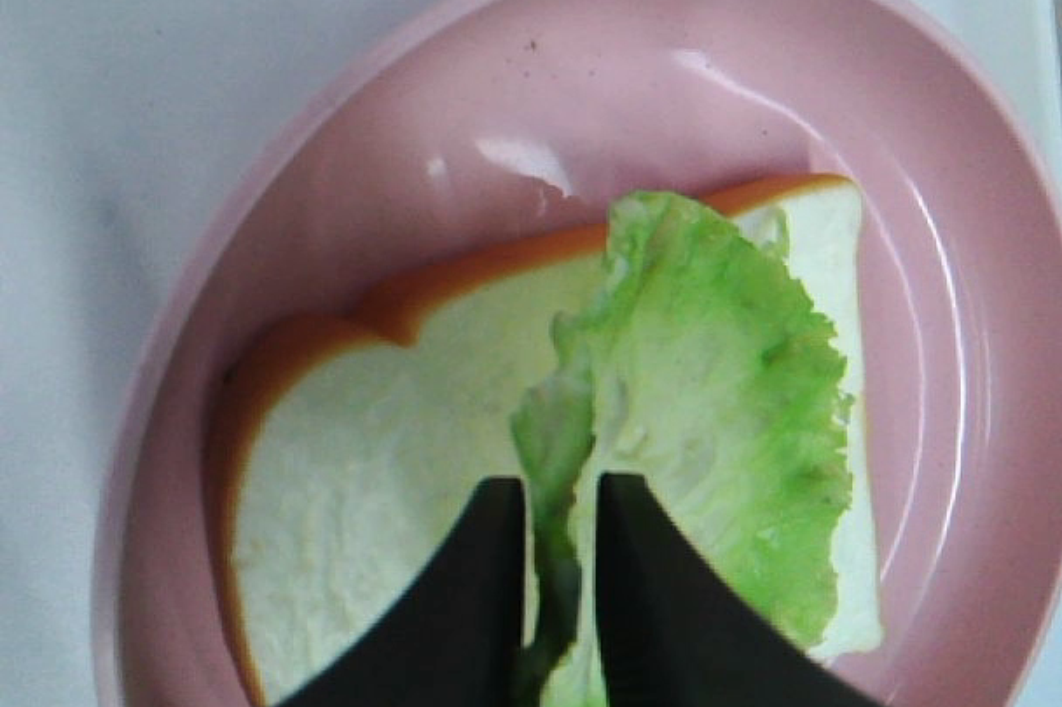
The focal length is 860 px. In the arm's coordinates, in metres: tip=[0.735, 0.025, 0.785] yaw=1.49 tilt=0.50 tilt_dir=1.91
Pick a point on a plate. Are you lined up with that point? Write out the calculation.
Plate: at (650, 61)
Spot straight below the gripper: (492, 483)
Offset right in the picture ≈ 0.042 m
Offset up in the picture ≈ 0.071 m
Picture right, in the arm's axes = (cos(yaw), sin(yaw)) = (cos(1.49), sin(1.49)) = (0.081, 0.997)
Picture up, in the arm's axes = (-sin(yaw), cos(yaw)) = (-0.997, 0.081)
Move = offset right * picture right + offset up * picture up = 0.042 * (0.081, 0.997) + 0.071 * (-0.997, 0.081) = (-0.067, 0.048) m
Goal = tip + move = (0.735, 0.025) + (-0.067, 0.048) = (0.668, 0.073) m
Distance to move = sqrt((-0.067)^2 + 0.048^2) = 0.082 m
Lined up (within 0.02 m)? 0.082 >= 0.02, so no
